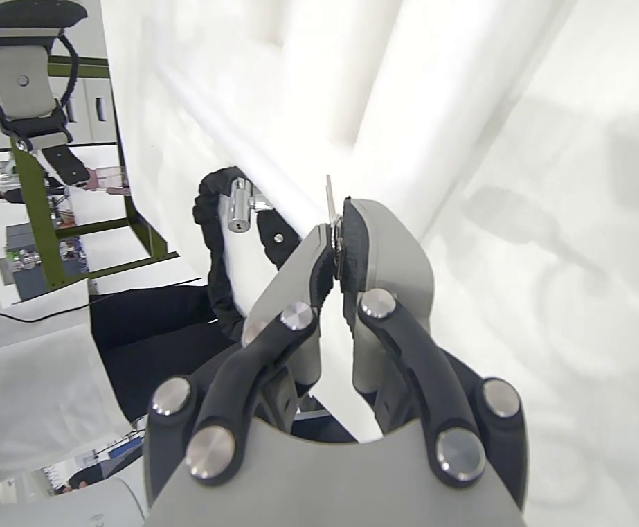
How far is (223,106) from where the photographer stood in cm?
24.9

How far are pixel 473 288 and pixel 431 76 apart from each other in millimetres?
115

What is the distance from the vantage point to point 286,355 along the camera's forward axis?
0.079 m

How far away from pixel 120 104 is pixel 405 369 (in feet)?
2.291

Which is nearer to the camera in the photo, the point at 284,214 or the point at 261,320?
the point at 261,320

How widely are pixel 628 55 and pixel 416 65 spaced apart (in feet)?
0.250

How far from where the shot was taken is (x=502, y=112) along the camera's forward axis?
128mm

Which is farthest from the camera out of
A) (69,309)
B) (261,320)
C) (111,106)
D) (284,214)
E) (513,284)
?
(111,106)

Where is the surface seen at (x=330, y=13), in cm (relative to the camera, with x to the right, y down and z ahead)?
(0.4, -12.5, 14.9)

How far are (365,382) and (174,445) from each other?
4.9 centimetres

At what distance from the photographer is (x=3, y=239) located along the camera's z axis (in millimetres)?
4497

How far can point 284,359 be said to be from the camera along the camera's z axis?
7.9cm

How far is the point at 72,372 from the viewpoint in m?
0.656

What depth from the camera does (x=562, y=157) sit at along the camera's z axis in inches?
4.79

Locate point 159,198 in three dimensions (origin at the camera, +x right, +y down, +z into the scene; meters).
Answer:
(-0.266, -0.108, 0.557)

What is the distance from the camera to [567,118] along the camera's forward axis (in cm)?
11.4
